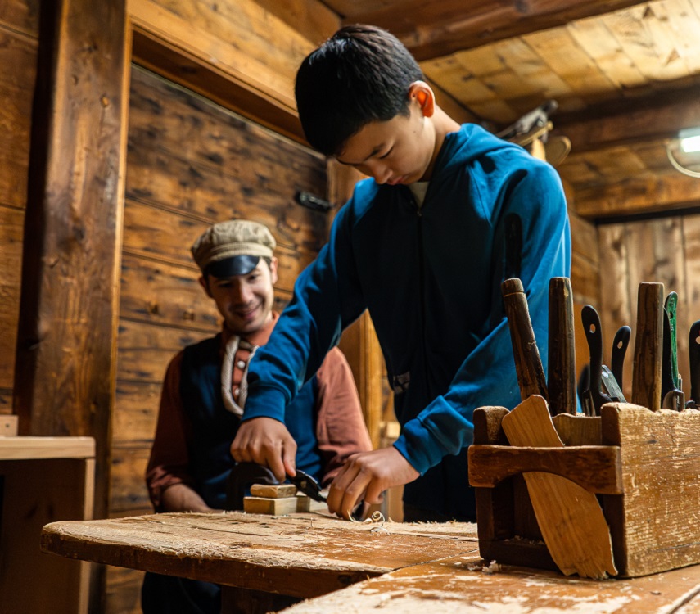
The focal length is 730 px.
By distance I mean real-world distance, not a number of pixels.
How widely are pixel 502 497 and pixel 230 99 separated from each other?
2566mm

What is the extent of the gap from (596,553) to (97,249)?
5.77ft

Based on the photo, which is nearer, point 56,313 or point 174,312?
point 56,313

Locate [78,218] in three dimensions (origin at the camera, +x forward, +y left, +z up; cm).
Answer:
(208, 77, 25)

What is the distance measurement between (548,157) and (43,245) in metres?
2.95

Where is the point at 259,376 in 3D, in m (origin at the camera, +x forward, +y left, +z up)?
(1.51, 0.19, -0.14)

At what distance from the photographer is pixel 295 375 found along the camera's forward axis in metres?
1.55

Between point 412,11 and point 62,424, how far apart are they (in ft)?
7.27

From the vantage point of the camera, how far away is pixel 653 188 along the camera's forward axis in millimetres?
5184

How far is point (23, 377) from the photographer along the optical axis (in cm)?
197

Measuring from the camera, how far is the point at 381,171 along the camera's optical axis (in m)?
1.45

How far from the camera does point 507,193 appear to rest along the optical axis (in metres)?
1.38

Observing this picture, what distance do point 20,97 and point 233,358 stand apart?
0.96 m

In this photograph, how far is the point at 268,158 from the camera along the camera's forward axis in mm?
3471

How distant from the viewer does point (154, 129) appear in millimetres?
2877

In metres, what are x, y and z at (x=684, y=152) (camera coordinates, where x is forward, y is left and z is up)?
(3.92, -1.79, 0.83)

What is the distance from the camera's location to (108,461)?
2.15m

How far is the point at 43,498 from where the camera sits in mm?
1937

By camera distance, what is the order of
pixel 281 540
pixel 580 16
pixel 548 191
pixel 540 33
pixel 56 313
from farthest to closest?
pixel 540 33
pixel 580 16
pixel 56 313
pixel 548 191
pixel 281 540

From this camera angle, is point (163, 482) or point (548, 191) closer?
point (548, 191)

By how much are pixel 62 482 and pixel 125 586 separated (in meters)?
0.93

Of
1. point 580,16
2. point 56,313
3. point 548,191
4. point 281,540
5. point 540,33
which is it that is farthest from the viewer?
point 540,33

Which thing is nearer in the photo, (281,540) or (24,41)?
(281,540)
